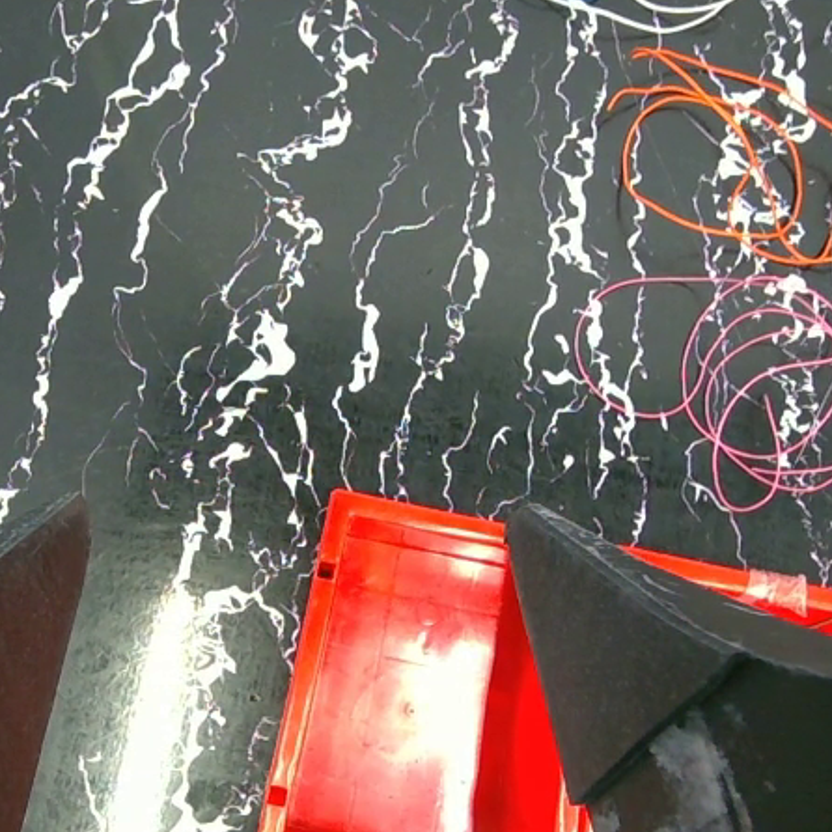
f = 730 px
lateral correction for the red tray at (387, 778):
right
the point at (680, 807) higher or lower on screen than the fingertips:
lower
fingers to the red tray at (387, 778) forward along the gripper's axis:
16 mm
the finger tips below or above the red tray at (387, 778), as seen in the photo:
above
